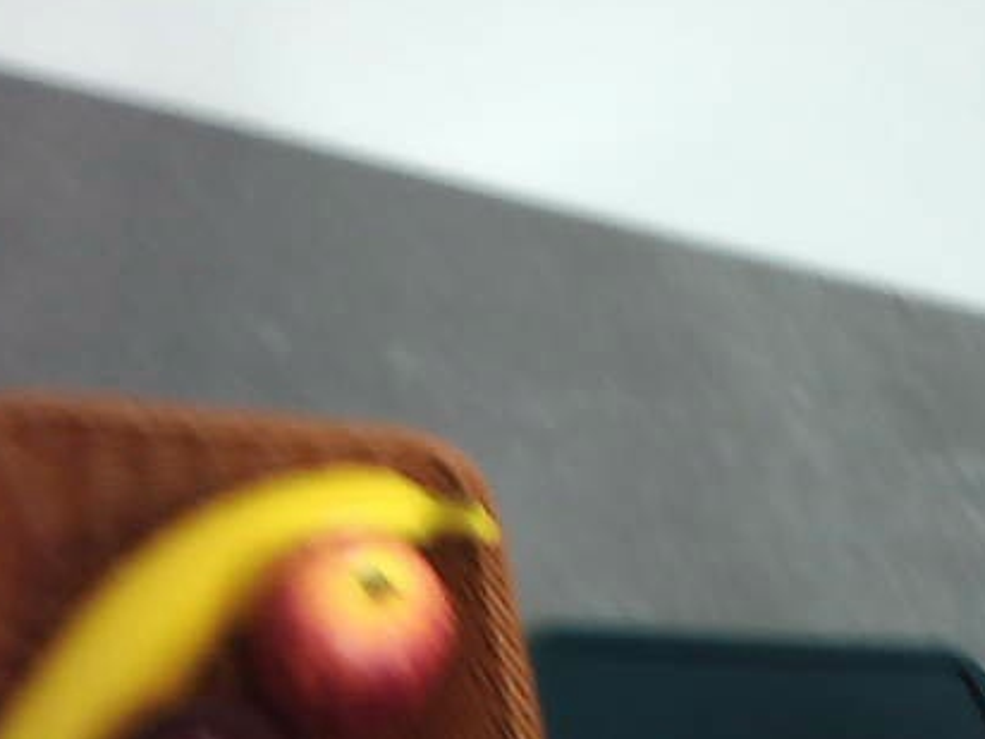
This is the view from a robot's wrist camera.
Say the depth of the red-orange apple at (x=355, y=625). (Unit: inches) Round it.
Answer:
14 in
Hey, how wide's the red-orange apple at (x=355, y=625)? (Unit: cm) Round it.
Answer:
7 cm
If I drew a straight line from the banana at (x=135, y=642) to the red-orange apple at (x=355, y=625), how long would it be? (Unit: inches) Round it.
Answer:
3 in
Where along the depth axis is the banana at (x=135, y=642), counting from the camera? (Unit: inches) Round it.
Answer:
14 in
